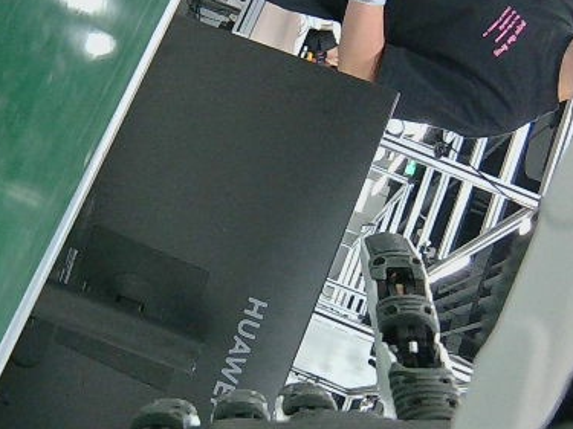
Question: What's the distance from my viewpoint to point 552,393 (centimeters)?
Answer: 7.4cm from the camera.

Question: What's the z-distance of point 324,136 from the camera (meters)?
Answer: Maybe 0.622m.

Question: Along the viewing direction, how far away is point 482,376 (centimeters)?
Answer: Roughly 8.0cm.

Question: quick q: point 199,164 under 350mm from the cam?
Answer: No

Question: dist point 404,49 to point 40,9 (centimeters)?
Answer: About 111.7cm.

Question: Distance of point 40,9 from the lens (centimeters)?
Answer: Depth: 21.2cm.

